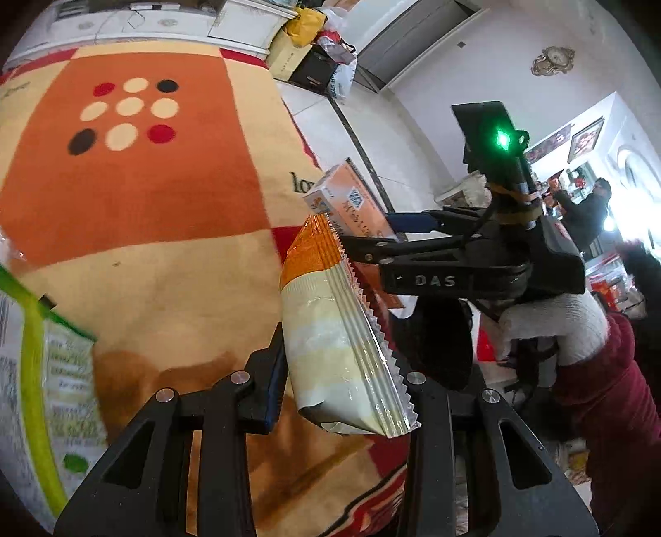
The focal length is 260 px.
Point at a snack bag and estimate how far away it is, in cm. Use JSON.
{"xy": [347, 383], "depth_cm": 7.5}
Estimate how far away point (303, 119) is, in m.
1.261
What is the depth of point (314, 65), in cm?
130.4
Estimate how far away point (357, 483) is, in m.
0.168
